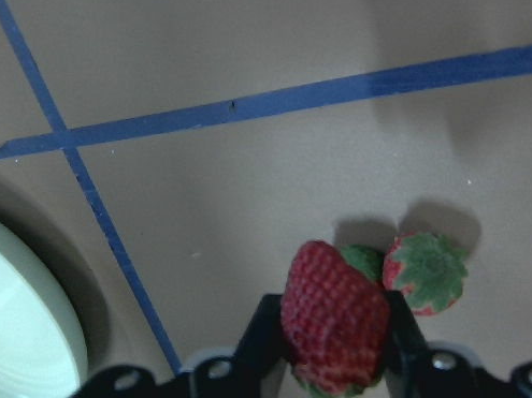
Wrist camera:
[request] How far is the fingertip position from the plate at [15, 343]?
Options: 11 in | 23 in
[reply] 11 in
[request] Up or down in the image to point at the small red strawberry at [335, 314]?
Options: down | up
[reply] up
